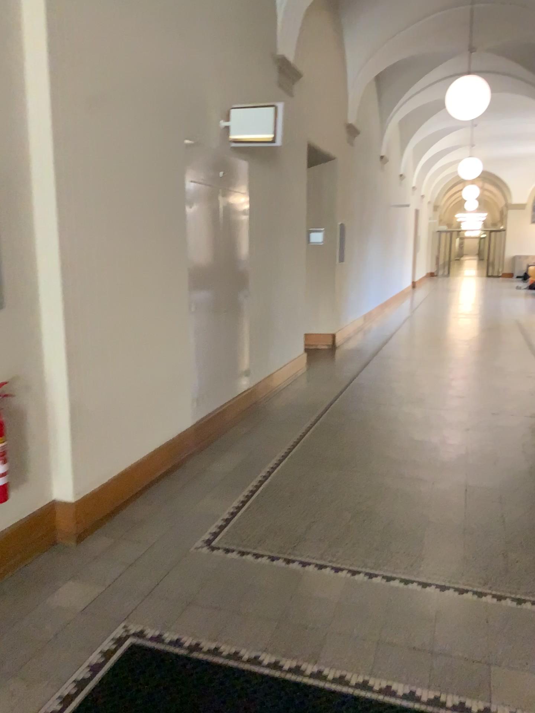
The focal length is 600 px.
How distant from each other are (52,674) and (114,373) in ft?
5.34

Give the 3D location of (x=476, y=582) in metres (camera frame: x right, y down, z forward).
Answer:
(0.95, 1.05, 2.69)

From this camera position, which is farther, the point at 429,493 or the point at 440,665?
the point at 429,493

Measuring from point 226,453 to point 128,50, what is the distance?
2700 millimetres

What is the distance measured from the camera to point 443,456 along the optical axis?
430cm

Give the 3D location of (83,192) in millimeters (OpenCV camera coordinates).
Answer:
(-932, -798, 3041)

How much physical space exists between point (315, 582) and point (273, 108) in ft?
11.1

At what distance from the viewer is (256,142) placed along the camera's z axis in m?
4.49

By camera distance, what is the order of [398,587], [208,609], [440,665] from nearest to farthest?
1. [440,665]
2. [208,609]
3. [398,587]

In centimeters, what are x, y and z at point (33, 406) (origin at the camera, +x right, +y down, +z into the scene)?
(-111, 28, 284)

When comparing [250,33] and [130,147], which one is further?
[250,33]

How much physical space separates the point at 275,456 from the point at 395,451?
2.95 ft

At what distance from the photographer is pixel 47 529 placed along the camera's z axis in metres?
3.01

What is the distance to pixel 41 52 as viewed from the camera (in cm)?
270

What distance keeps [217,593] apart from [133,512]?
0.98 m

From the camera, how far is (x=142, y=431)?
3.72 m

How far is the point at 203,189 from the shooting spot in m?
4.32

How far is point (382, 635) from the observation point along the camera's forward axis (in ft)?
7.64

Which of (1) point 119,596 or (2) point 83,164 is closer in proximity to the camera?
(1) point 119,596

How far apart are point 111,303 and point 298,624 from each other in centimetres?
192

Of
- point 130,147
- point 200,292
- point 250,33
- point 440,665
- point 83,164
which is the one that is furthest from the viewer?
point 250,33

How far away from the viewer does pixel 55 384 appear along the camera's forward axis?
2.95 m

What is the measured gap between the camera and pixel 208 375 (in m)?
4.62
